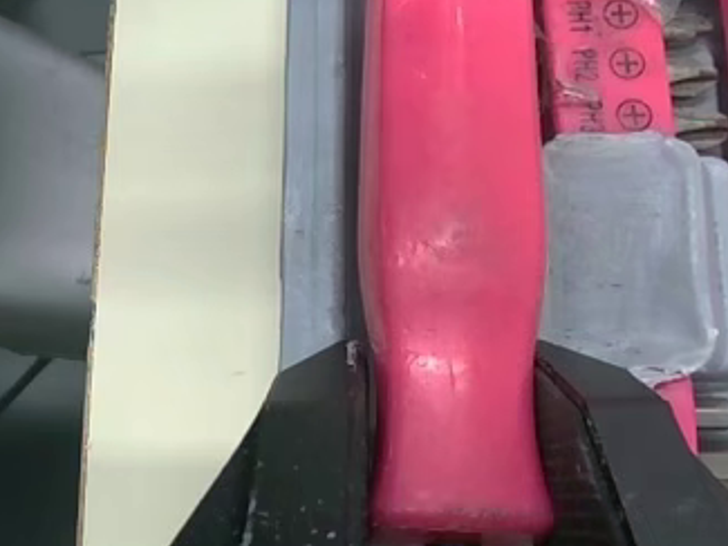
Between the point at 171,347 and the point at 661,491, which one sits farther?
the point at 171,347

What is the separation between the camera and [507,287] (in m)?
0.09

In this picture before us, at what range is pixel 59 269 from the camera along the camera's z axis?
0.25 meters

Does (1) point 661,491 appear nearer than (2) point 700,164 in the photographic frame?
Yes

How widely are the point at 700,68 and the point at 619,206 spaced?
1.04 inches

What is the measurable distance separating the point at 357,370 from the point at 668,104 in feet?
0.19

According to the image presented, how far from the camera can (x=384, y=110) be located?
10.0 cm

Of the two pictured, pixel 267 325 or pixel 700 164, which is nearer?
pixel 700 164

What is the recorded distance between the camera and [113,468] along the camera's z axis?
0.13 m

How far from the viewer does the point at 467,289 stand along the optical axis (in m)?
0.09

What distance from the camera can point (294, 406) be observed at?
79 mm

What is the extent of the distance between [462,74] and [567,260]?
0.03 m

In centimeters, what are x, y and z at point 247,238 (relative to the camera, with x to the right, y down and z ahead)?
(-1.8, -0.5, 13.6)

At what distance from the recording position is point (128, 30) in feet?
0.49

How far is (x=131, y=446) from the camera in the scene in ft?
0.42

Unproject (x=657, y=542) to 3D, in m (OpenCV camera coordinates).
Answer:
(0.021, 0.019, 0.062)

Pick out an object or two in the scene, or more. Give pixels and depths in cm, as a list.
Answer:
- red-handled screwdriver [455,157]: 9.4 cm

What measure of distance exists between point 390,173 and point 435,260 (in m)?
0.01
